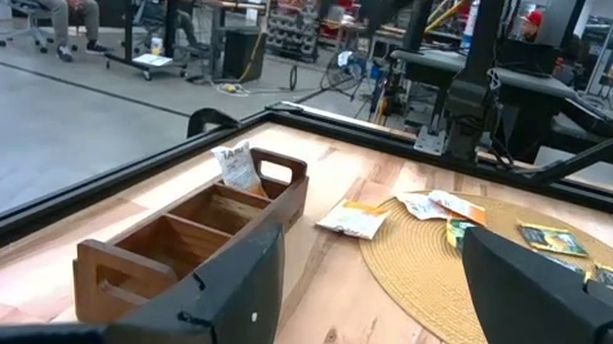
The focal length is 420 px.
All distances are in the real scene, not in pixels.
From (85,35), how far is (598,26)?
16.397 feet

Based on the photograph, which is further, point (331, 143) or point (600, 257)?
point (331, 143)

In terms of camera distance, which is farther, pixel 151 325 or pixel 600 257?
pixel 600 257

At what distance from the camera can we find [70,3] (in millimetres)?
3946

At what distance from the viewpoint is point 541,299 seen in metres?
0.069

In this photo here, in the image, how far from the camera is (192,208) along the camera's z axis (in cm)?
43.3

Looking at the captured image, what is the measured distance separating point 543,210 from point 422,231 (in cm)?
28.5

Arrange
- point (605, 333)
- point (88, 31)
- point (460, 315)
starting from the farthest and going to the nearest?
point (88, 31) > point (460, 315) > point (605, 333)

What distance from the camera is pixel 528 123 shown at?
1131 mm

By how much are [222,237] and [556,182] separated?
0.692 meters

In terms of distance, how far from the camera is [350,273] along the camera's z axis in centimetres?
44.1

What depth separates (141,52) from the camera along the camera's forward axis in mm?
4174

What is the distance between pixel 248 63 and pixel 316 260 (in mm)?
3954

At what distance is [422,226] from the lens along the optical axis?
543mm

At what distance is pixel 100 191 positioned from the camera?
527mm

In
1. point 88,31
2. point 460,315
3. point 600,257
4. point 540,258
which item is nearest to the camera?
point 540,258

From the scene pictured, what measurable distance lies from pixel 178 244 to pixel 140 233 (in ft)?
0.124

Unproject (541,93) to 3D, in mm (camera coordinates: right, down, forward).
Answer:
(655, -219, 1107)

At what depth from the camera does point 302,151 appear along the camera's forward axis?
29.54 inches

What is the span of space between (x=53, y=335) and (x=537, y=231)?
2.052ft

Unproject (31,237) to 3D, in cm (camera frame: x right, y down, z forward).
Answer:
(-27.9, 6.7, 44.9)

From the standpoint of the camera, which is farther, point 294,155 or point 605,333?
point 294,155

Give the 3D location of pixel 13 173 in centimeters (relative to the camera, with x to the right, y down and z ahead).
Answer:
(-143.6, 0.6, 217.0)
